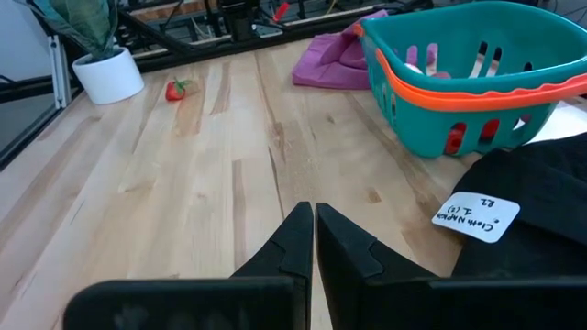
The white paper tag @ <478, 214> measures 5 cm across.
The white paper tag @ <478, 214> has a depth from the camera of 21 cm.
